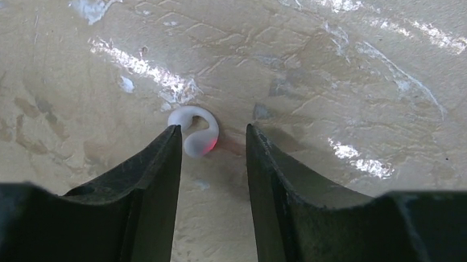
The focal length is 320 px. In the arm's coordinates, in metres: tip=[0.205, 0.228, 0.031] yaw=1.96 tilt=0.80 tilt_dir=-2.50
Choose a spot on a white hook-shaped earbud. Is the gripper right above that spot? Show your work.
White hook-shaped earbud: pixel (195, 129)
Where the gripper would land: (222, 123)
Error right in the picture ≈ -0.015 m
Error up in the picture ≈ -0.004 m
Picture right, in the arm's axes = (cos(yaw), sin(yaw)) = (cos(1.96), sin(1.96)) = (-0.379, 0.925)
Picture up, in the arm's axes = (-sin(yaw), cos(yaw)) = (-0.925, -0.379)
Move = error right × picture right + error up × picture up = -0.015 × (-0.379, 0.925) + (-0.004) × (-0.925, -0.379) = (0.009, -0.012) m
Goal = tip + move = (0.205, 0.228) + (0.009, -0.012) = (0.214, 0.216) m
Distance to move = √(0.009² + (-0.012)²) = 0.015 m
Lined up (within 0.02 m)? 0.015 < 0.02, so yes
